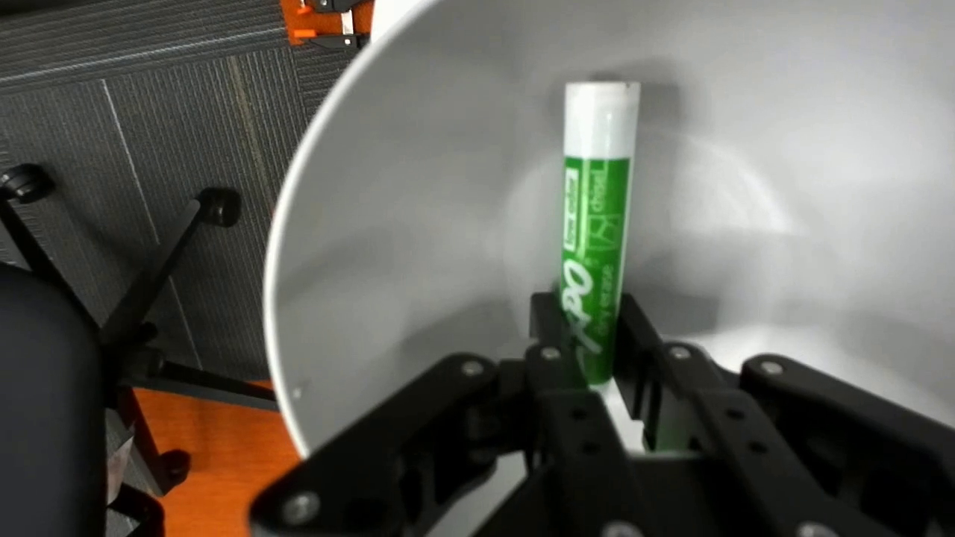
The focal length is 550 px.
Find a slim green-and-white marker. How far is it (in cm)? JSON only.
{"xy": [599, 217], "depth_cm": 14.0}
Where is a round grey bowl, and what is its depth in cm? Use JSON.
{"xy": [418, 195], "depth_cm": 13.6}
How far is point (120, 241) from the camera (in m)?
1.041
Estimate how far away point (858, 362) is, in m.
0.157
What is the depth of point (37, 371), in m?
0.595
